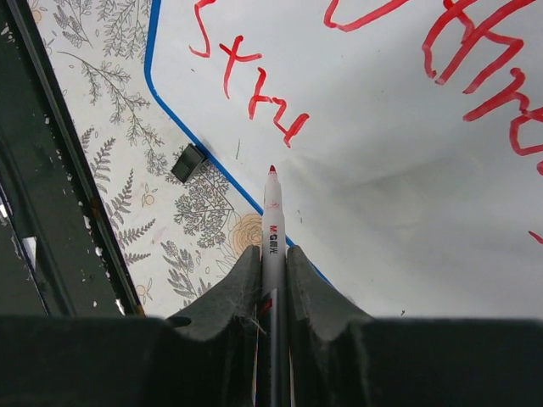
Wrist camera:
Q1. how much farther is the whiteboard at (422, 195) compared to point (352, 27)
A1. Around 0.8 in

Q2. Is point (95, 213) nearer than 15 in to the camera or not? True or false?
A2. True

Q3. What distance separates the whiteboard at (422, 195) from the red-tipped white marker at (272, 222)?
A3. Around 2.7 in

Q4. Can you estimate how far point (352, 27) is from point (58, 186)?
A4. Around 10.3 in

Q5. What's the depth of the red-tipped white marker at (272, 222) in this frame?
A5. Around 6.0 in

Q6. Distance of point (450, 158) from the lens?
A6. Around 5.7 in

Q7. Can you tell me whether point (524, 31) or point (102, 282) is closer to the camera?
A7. Point (524, 31)

